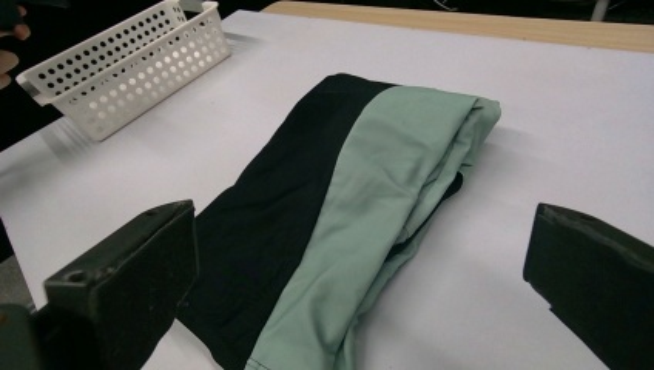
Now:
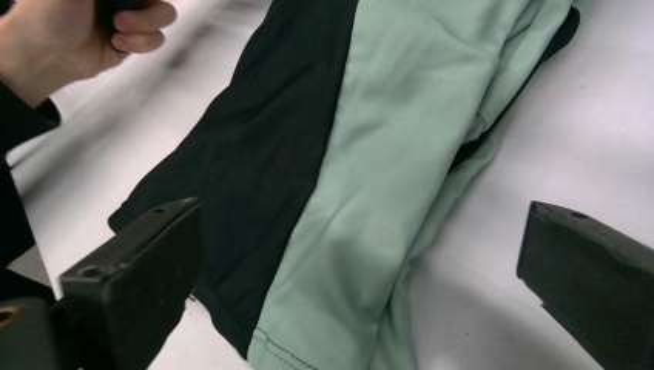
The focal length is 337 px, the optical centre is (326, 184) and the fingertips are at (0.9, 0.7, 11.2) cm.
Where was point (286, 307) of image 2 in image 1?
[273, 343]
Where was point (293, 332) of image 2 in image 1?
[278, 359]
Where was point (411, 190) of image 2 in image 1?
[361, 269]
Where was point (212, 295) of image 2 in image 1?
[214, 334]
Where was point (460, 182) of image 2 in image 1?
[392, 268]
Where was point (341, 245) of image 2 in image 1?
[316, 301]
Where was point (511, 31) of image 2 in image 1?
[425, 181]
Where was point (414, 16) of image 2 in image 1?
[371, 166]
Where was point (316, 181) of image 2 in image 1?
[301, 258]
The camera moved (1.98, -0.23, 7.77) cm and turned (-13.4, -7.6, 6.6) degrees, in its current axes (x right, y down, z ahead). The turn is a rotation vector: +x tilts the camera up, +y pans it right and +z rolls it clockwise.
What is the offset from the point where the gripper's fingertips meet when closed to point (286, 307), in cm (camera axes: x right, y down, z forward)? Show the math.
Same point in image 1: (273, 343)
Lens distortion: small
With the camera's turn undone = (273, 343) rotated by (13.4, 7.6, -6.6) degrees = (333, 256)
Parallax in y = 256 - 307 = -51 px
Pixels from centre = 256 - 184 = 72 px
Depth = (focal length * move down - pixels from centre * move ahead) / parallax = (337 * (-0.23) - 72 * 7.77) / (-51) = (-77.51 - 559.44) / (-51) = -636.95 / (-51) = 12.5 cm
Right of the camera = (x - centre x) * depth / focal length = (286 - 326) * 12.5 / 337 = -1.5 cm
Down from the camera = (y - centre y) * depth / focal length = (307 - 184) * 12.5 / 337 = 4.6 cm
From the fingertips = (right, down, depth) - fingertips = (-1.5, 4.6, 12.5) - (0.9, 0.7, 11.2) = (-2.4, 3.9, 1.3) cm
Is that point where the fingertips would close? no
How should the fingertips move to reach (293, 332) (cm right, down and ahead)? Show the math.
Same point in image 1: (278, 359)
Lens distortion: small
With the camera's turn undone = (278, 359) rotated by (13.4, 7.6, -6.6) degrees = (340, 269)
Parallax in y = 269 - 332 = -63 px
Pixels from centre = 269 - 184 = 85 px
Depth = (focal length * move down - pixels from centre * move ahead) / parallax = (337 * (-0.23) - 85 * 7.77) / (-63) = (-77.51 - 660.45) / (-63) = -737.96 / (-63) = 11.7 cm
Right of the camera = (x - centre x) * depth / focal length = (293 - 326) * 11.7 / 337 = -1.1 cm
Down from the camera = (y - centre y) * depth / focal length = (332 - 184) * 11.7 / 337 = 5.1 cm
From the fingertips = (right, down, depth) - fingertips = (-1.1, 5.1, 11.7) - (0.9, 0.7, 11.2) = (-2.0, 4.4, 0.5) cm
Is that point where the fingertips would close? no
